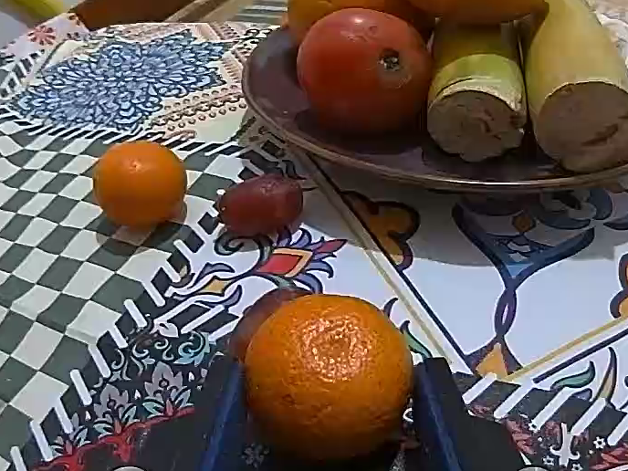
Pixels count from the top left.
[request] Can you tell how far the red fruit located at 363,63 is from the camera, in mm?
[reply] 184 millimetres
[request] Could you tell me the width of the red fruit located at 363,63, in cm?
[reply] 4.7 centimetres
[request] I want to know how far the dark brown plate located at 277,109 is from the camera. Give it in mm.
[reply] 216 millimetres
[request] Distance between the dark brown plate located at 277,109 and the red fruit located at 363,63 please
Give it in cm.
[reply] 4.6 centimetres
